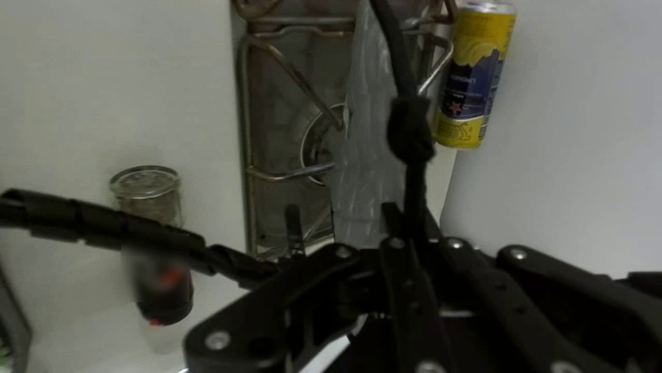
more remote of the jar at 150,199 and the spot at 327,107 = spot at 327,107
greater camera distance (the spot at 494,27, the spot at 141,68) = spot at 494,27
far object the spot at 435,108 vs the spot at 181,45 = spot at 435,108
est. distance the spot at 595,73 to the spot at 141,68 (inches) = 15.3
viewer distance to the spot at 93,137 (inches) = 9.6
